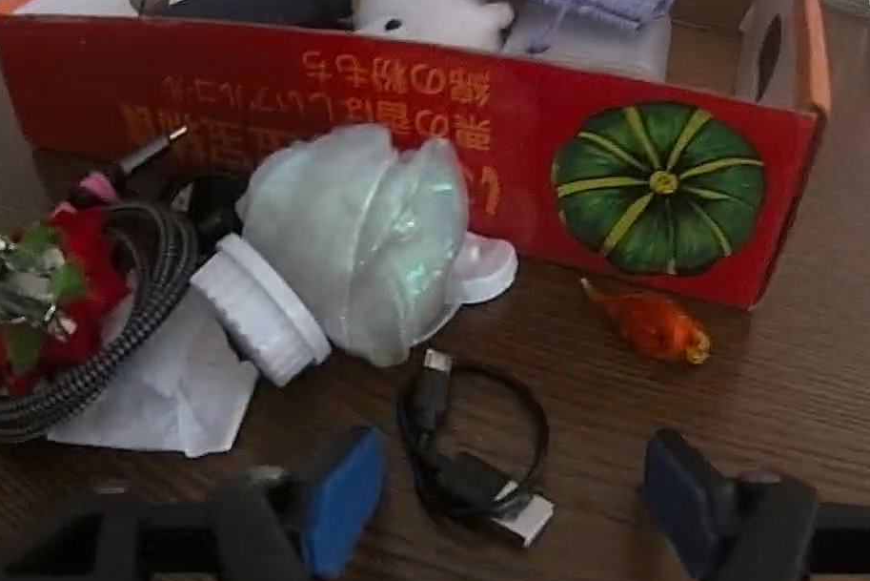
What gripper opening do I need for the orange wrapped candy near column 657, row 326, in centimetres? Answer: 1.7
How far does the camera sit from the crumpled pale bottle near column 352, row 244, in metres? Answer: 0.162
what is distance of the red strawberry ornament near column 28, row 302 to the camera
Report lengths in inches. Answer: 6.1
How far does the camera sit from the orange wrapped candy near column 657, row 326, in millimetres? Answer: 193
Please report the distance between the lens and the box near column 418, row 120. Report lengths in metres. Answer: 0.200
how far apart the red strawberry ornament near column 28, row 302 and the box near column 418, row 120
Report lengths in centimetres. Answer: 12.2
